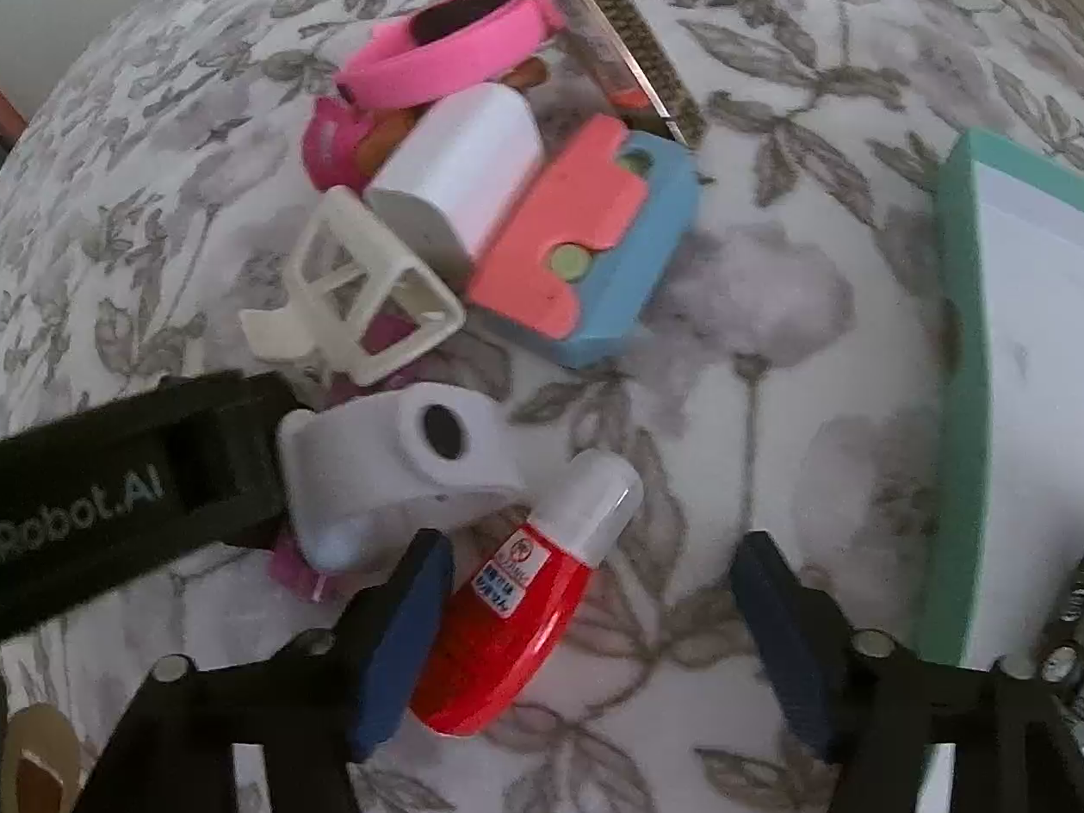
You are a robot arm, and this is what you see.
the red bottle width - 2 centimetres.
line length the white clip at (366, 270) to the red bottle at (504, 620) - 8 centimetres.
